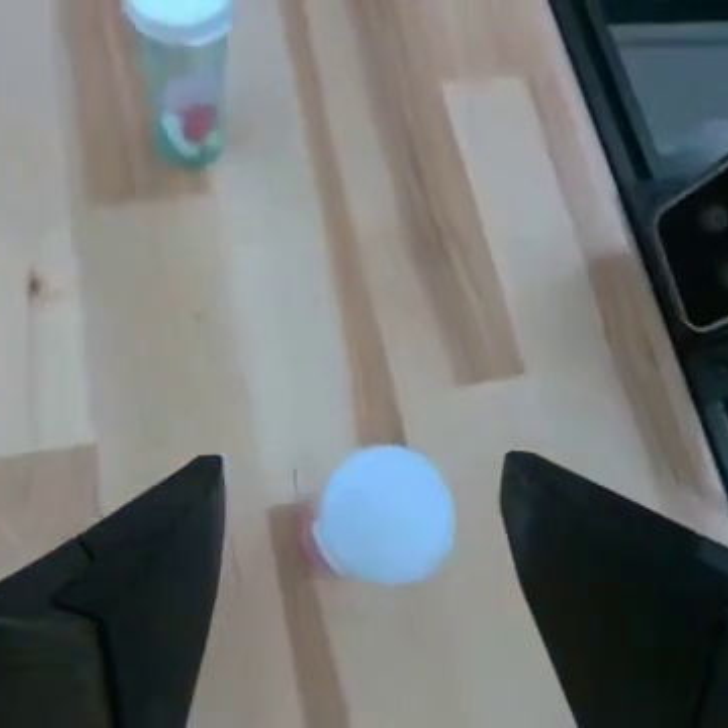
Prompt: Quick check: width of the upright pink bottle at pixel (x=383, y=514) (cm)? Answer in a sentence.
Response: The upright pink bottle at pixel (x=383, y=514) measures 3 cm across.

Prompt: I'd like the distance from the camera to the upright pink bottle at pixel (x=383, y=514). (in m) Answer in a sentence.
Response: Looking through the camera, the upright pink bottle at pixel (x=383, y=514) is about 0.12 m away.

